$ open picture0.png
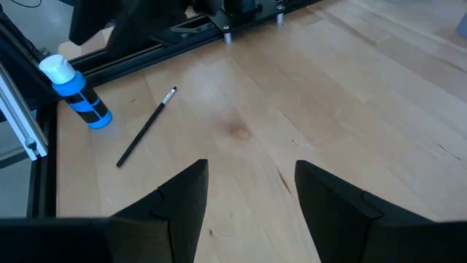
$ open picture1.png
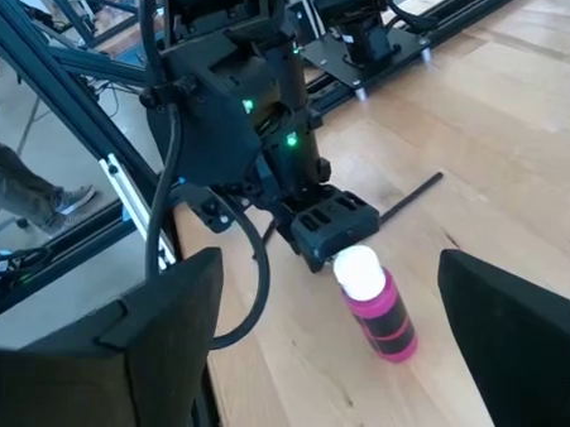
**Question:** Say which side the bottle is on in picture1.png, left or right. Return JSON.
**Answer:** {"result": "right"}

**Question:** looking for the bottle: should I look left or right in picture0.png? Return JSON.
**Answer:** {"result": "left"}

